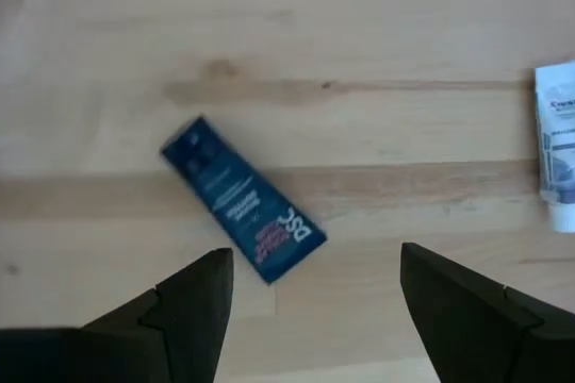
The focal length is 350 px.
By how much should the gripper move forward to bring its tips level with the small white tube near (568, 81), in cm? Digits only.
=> 11.3
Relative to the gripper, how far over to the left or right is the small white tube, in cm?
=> 15.5 to the right
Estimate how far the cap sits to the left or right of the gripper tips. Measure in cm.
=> 16.6 to the right
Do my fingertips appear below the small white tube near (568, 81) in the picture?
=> yes
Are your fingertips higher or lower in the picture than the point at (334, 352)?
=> higher
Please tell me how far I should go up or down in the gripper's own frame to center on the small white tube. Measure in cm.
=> 5.0 up
